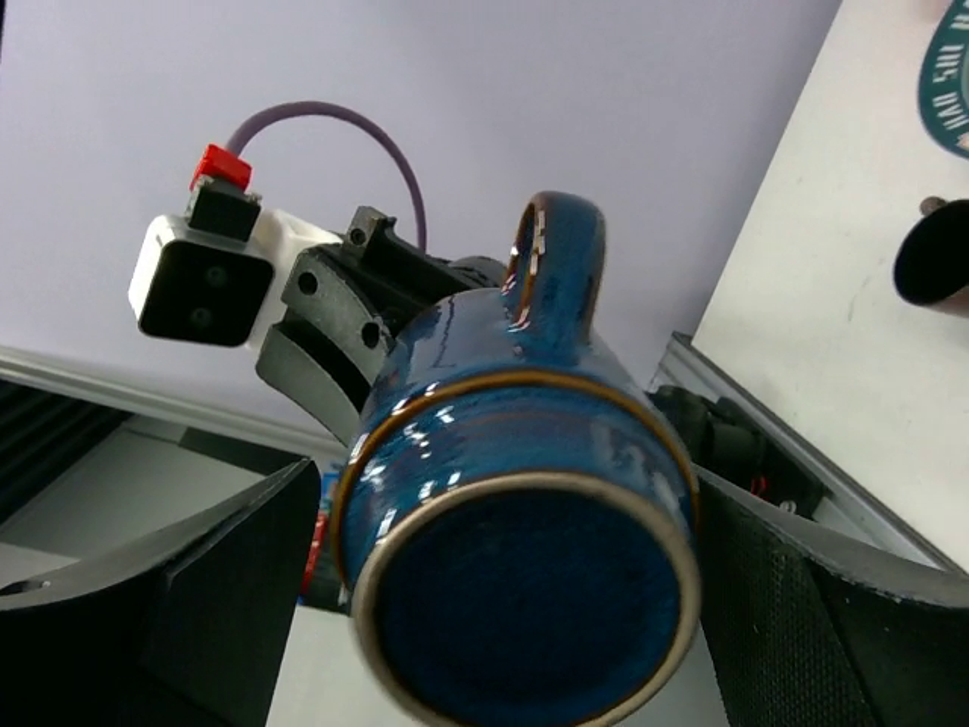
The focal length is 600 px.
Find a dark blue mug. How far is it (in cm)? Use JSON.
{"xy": [512, 521], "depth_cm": 7.7}
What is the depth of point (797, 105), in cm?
70.9
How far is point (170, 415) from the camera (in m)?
0.818
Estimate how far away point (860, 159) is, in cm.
57.2
